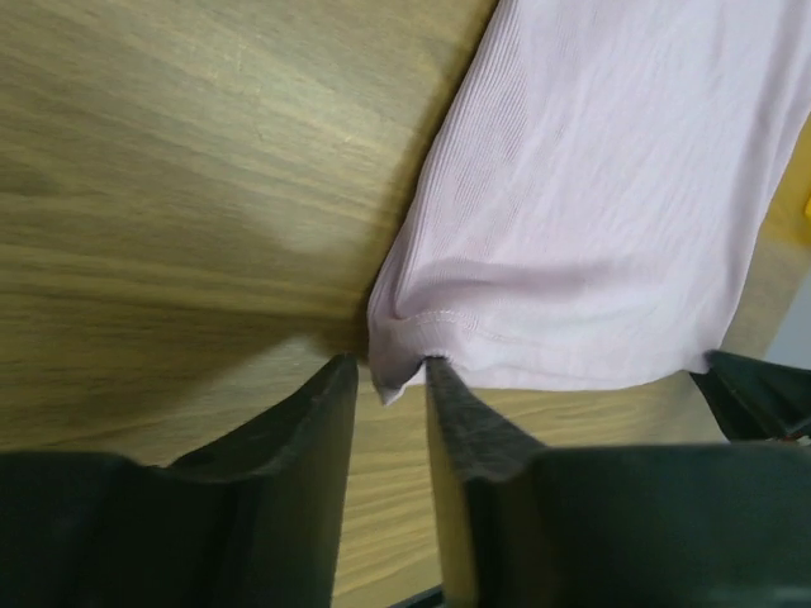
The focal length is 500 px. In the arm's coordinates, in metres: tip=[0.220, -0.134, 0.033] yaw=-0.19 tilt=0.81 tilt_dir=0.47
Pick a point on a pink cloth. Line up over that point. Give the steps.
Pink cloth: pixel (610, 155)
Going straight down, the gripper lands at: (340, 333)
Error right in the image: about 0.148 m
Error up in the image: about 0.047 m
Image right, in the arm's axes = (cos(yaw), sin(yaw)) = (cos(-0.19), sin(-0.19)) = (0.982, -0.189)
Image up, in the arm's axes = (-sin(yaw), cos(yaw)) = (0.189, 0.982)
Move = error right * image right + error up * image up = 0.148 * (0.982, -0.189) + 0.047 * (0.189, 0.982) = (0.154, 0.018) m
New position = tip + move = (0.220, -0.134) + (0.154, 0.018) = (0.374, -0.116) m
Length of the move = sqrt(0.154^2 + 0.018^2) = 0.155 m
Lined up to begin with (within 0.02 m)? 0.155 >= 0.02, so no
